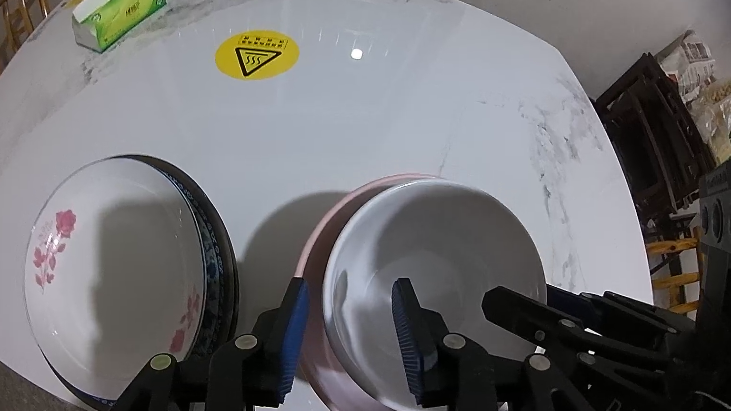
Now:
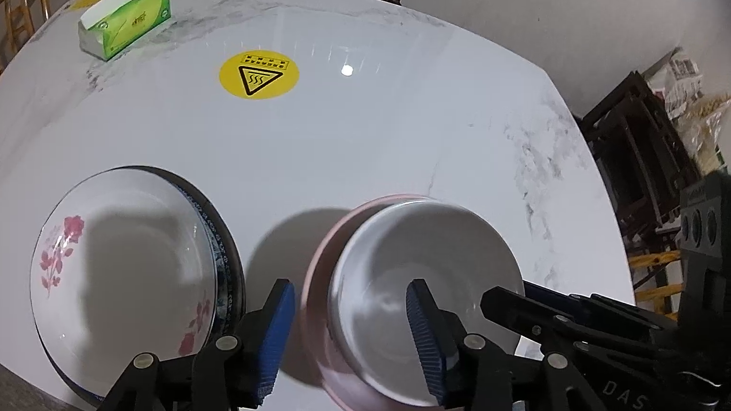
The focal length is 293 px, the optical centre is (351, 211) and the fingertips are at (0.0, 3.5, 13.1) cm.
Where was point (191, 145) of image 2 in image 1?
[185, 130]
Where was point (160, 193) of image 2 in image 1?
[149, 182]
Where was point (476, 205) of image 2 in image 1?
[490, 186]
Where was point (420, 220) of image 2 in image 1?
[428, 202]
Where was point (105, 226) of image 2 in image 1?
[98, 219]
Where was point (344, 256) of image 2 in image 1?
[340, 243]
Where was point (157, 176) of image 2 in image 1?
[146, 165]
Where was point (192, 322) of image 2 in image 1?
[182, 318]
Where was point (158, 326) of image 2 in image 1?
[150, 323]
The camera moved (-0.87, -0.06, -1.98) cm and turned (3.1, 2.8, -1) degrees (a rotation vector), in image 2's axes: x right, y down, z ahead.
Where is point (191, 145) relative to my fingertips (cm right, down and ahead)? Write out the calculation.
Same point in image 1: (185, 130)
Lens distortion: too large to triangulate
Depth by eye ≈ 24.8 cm
Right of the camera ≈ -15.5 cm
Down from the camera ≈ -6.4 cm
From the fingertips = (right, down, depth) - fingertips = (-15.5, -6.4, 24.8) - (0.0, 3.5, 13.1) = (-15.5, -9.9, 11.7) cm
Between the fingers? no
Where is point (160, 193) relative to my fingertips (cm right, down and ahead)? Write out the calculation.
Same point in image 1: (149, 182)
Lens distortion: too large to triangulate
Depth by eye ≈ 18.4 cm
Right of the camera ≈ -14.2 cm
Down from the camera ≈ -1.3 cm
From the fingertips = (right, down, depth) - fingertips = (-14.2, -1.3, 18.4) - (0.0, 3.5, 13.1) = (-14.2, -4.8, 5.3) cm
Between the fingers? no
